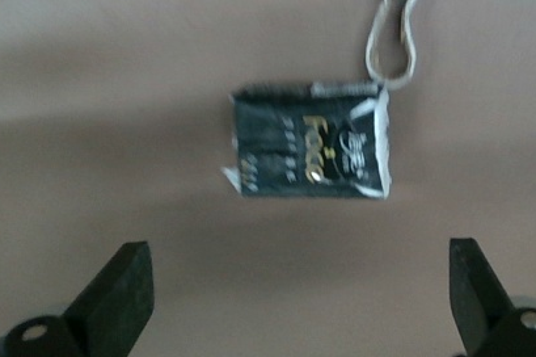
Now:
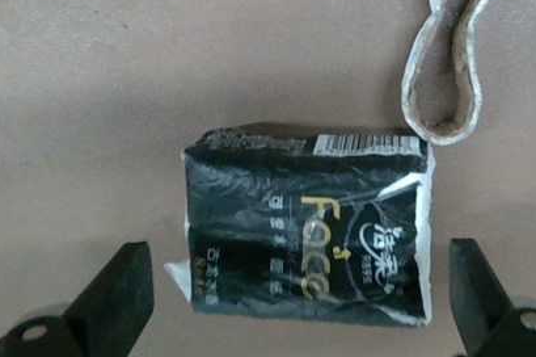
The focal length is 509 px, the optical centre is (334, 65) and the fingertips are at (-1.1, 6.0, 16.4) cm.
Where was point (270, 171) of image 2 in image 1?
[284, 105]
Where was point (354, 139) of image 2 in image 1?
[336, 84]
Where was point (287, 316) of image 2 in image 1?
[299, 194]
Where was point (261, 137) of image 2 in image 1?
[278, 85]
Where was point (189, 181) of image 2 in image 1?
[237, 114]
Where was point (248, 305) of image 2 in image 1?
[275, 188]
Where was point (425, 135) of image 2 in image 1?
[381, 81]
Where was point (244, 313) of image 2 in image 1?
[273, 194]
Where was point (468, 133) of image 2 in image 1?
[409, 78]
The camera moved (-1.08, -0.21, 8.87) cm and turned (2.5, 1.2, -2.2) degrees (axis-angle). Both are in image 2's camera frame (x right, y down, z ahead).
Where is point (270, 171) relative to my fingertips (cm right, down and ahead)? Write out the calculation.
Same point in image 1: (284, 105)
Lens distortion: small
With the camera's turn undone = (284, 105) rotated by (-2.5, -1.2, 2.2) degrees = (271, 125)
Shift in y = 125 - 171 = -46 px
Pixels from centre = 125 - 65 = 60 px
Depth = (focal length · move down - pixels from centre · move ahead) / shift = (509 · (-0.21) - 60 · 8.87) / (-46) = (-106.89 - 532.2) / (-46) = -639.09 / (-46) = 13.9 cm
Right of the camera = (x - centre x) · depth / focal length = (270 - 334) · 13.9 / 509 = -1.7 cm
Down from the camera = (y - centre y) · depth / focal length = (171 - 65) · 13.9 / 509 = 2.9 cm
Offset = (right, down, depth) - fingertips = (-1.7, 2.9, 13.9) - (-1.1, 6.0, 16.4) = (-0.6, -3.1, -2.5) cm
Is that point where the fingertips would close? no
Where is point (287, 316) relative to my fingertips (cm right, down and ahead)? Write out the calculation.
Same point in image 1: (299, 194)
Lens distortion: small
With the camera's turn undone = (299, 194) rotated by (-2.5, -1.2, 2.2) degrees = (282, 216)
Shift in y = 216 - 316 = -100 px
Pixels from centre = 216 - 65 = 151 px
Depth = (focal length · move down - pixels from centre · move ahead) / shift = (509 · (-0.21) - 151 · 8.87) / (-100) = (-106.89 - 1339.37) / (-100) = -1446.26 / (-100) = 14.5 cm
Right of the camera = (x - centre x) · depth / focal length = (287 - 334) · 14.5 / 509 = -1.3 cm
Down from the camera = (y - centre y) · depth / focal length = (316 - 65) · 14.5 / 509 = 7.2 cm
Offset = (right, down, depth) - fingertips = (-1.3, 7.2, 14.5) - (-1.1, 6.0, 16.4) = (-0.2, 1.2, -1.9) cm
Is that point where the fingertips would close? maybe
